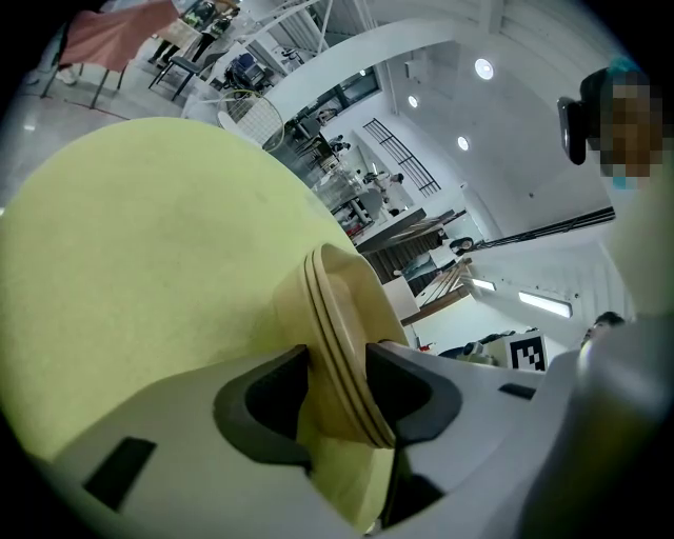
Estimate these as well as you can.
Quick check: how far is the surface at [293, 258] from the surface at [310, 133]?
143.0 in

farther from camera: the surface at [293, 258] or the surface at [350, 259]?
The surface at [293, 258]

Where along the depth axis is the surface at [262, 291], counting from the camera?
4.9 in

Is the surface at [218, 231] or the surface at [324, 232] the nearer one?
The surface at [218, 231]

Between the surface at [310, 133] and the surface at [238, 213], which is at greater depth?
The surface at [310, 133]

